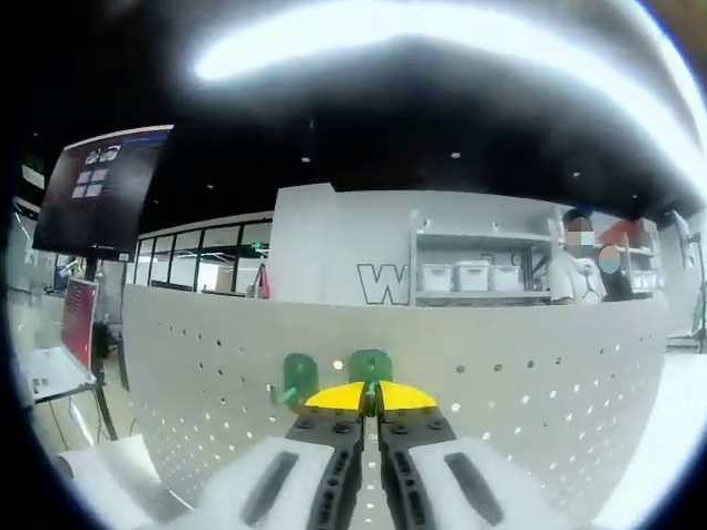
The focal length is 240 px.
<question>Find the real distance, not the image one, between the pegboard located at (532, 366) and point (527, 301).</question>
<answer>2.79 m</answer>
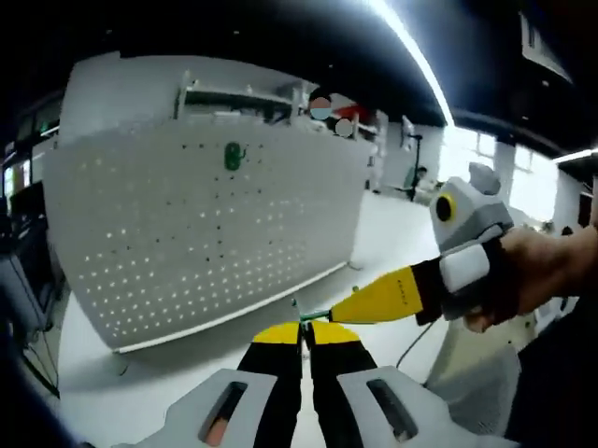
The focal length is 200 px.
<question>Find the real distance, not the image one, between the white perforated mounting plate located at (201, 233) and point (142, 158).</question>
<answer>0.15 m</answer>
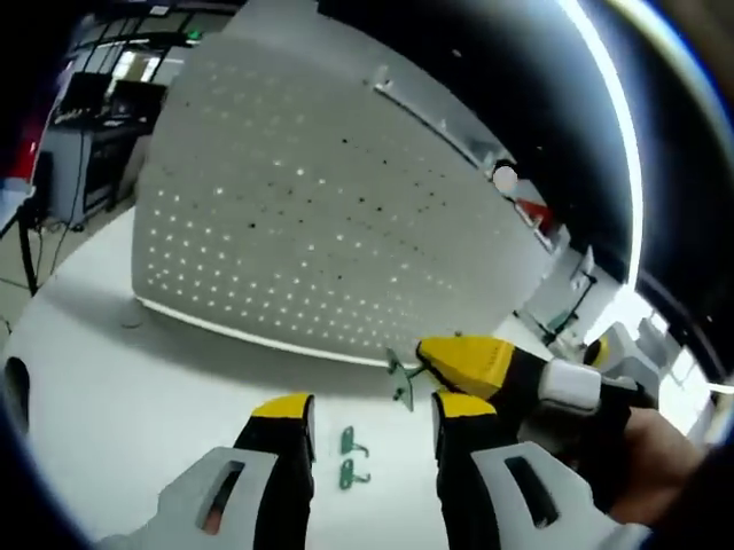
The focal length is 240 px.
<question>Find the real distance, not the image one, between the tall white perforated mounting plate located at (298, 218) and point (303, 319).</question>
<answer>0.15 m</answer>
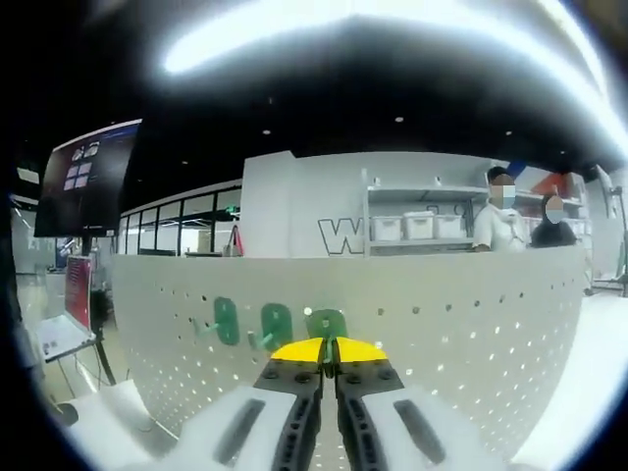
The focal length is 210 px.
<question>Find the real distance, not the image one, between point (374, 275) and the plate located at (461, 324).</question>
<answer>0.08 m</answer>
